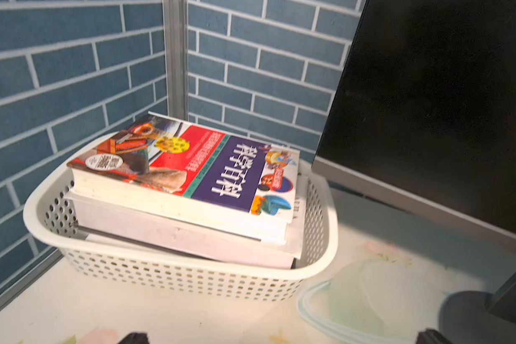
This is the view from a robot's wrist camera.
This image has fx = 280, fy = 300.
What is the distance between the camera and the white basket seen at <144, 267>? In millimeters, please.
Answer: 307 mm
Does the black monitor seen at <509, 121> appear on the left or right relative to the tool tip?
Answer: right
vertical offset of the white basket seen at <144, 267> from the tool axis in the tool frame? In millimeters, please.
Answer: 133 mm down
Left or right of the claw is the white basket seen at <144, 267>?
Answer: left
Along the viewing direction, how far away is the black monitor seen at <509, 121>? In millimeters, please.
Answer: 198 mm
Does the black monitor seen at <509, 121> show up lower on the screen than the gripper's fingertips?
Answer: no
